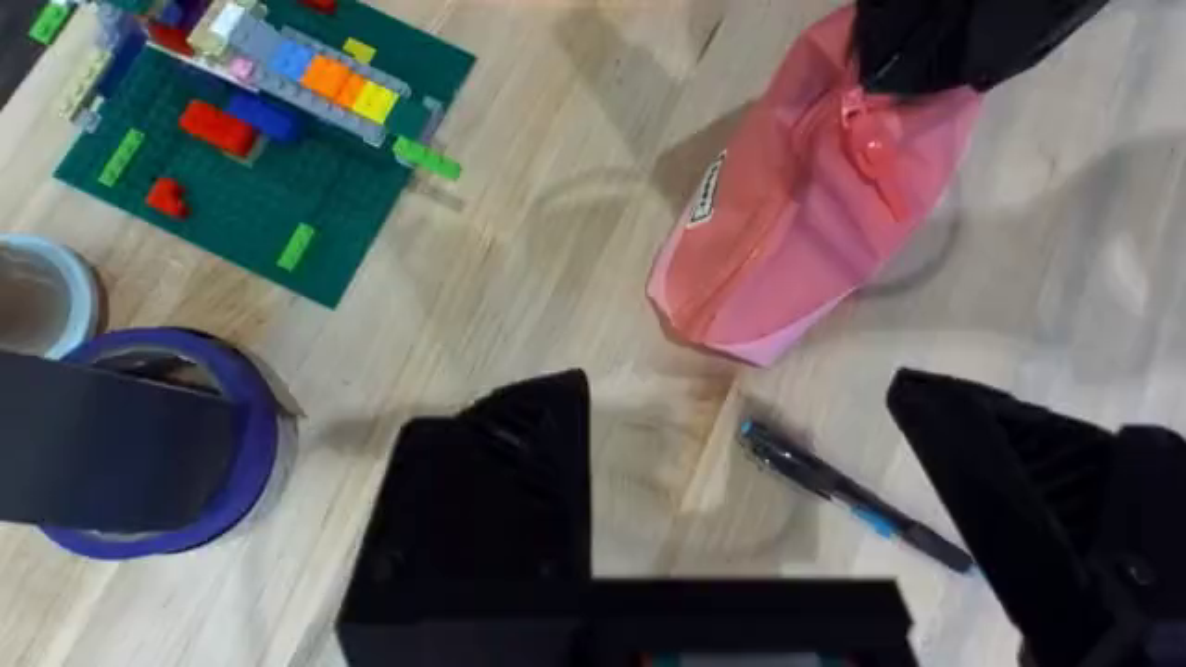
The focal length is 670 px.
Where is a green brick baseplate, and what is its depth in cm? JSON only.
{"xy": [414, 154], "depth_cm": 30.6}
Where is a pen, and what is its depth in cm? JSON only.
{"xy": [781, 454], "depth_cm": 33.8}
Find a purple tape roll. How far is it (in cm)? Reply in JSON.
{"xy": [245, 388], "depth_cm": 28.6}
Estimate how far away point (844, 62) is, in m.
0.305
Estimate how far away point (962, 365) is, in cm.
36.3
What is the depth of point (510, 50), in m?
0.379
